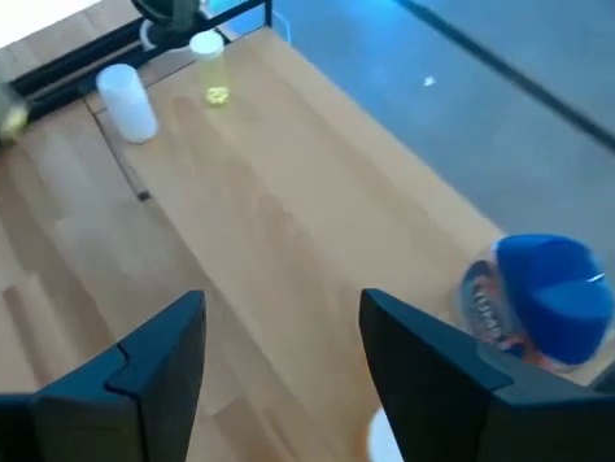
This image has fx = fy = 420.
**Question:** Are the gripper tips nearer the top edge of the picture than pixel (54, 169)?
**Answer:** No.

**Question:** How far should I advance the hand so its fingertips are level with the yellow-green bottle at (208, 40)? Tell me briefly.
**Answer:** Around 267 millimeters forward.

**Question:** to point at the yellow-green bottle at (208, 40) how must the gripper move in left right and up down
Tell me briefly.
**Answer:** Approximately 44 millimeters left and 83 millimeters up.

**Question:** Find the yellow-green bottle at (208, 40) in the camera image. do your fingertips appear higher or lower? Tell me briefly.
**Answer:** In the camera image, the fingertips appear lower than the yellow-green bottle at (208, 40).

